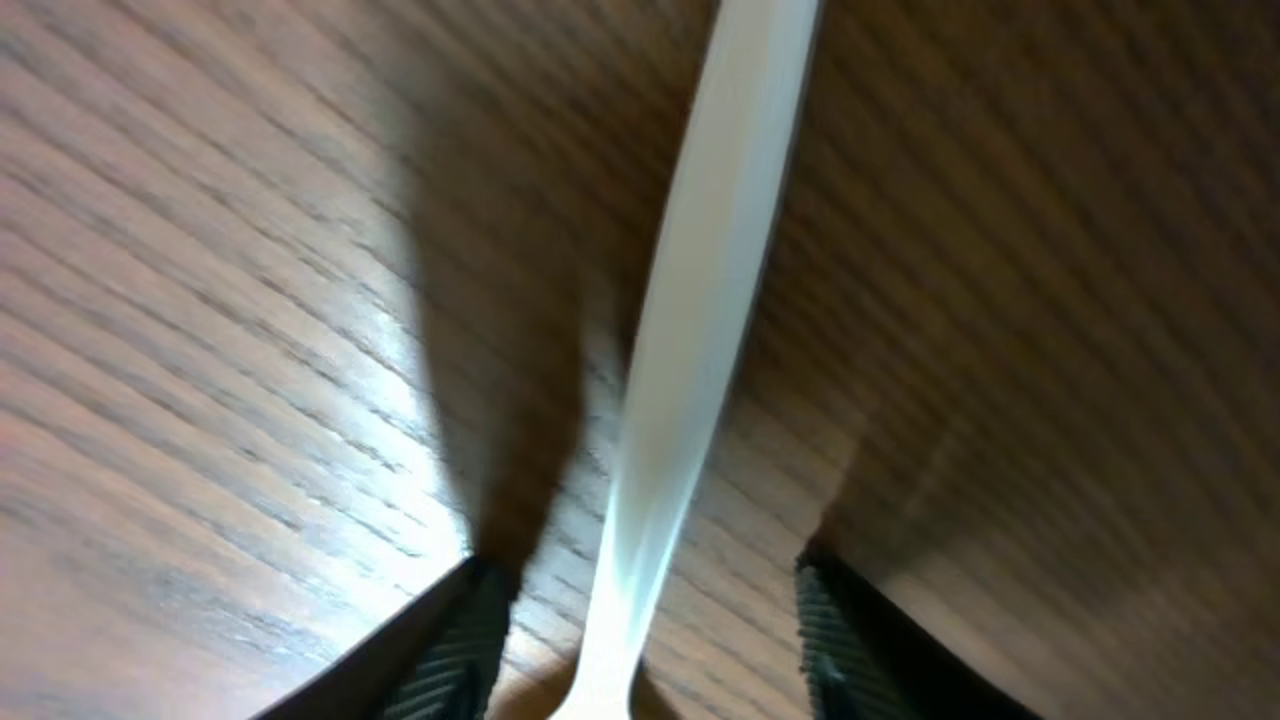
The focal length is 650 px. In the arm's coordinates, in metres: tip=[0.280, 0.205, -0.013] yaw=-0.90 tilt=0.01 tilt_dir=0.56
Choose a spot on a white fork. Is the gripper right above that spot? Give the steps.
White fork: at (723, 203)
Going straight down, the gripper lands at: (638, 591)
Gap right in the image ~ 0.009 m
Gap up in the image ~ 0.057 m
Image right, in the arm's axes = (cos(yaw), sin(yaw)) = (cos(-0.90), sin(-0.90)) = (0.622, -0.783)
Image up, in the arm's axes = (-sin(yaw), cos(yaw)) = (0.783, 0.622)
Move = gap right * image right + gap up * image up = 0.009 * (0.622, -0.783) + 0.057 * (0.783, 0.622) = (0.050, 0.028) m
New position = tip + move = (0.280, 0.205) + (0.050, 0.028) = (0.330, 0.233) m
Length of the move = sqrt(0.050**2 + 0.028**2) = 0.057 m
Lined up (within 0.02 m)? 0.057 >= 0.02, so no
